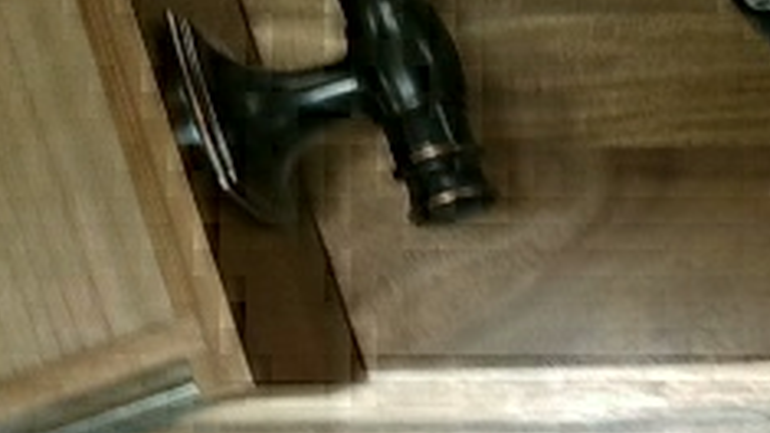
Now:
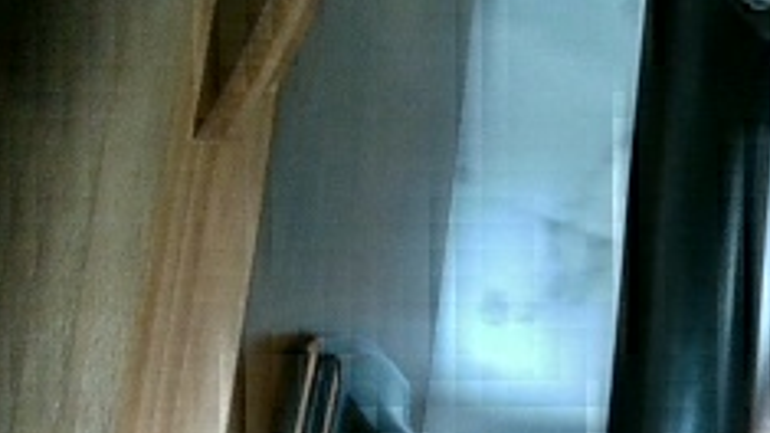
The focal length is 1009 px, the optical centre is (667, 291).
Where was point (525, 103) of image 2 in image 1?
out of view
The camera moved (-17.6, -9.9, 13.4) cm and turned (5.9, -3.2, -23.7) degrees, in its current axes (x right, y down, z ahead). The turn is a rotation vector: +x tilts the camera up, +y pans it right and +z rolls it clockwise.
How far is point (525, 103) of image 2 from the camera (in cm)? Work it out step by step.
In image 1: out of view, so can't triangulate
Estimated depth ≈ 23.3 cm
